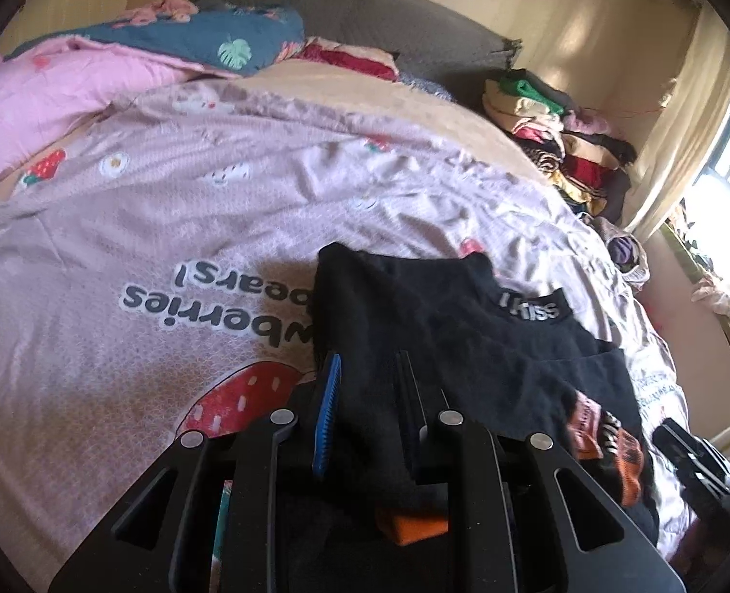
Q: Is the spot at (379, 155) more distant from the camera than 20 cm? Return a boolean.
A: true
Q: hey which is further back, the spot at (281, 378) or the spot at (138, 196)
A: spot at (138, 196)
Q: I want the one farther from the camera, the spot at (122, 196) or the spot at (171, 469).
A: spot at (122, 196)
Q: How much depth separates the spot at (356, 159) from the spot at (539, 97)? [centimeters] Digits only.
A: 74.3
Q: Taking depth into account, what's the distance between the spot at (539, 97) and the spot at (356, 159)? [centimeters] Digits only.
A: 147.7
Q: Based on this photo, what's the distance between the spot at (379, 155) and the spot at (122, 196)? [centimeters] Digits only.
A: 34.0
